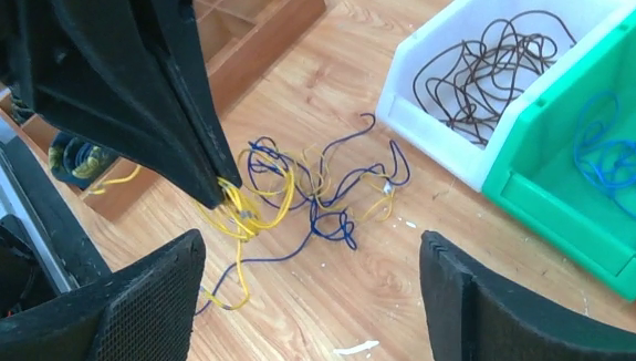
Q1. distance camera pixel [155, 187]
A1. About 50.0 centimetres

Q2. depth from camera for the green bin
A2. About 31.3 centimetres

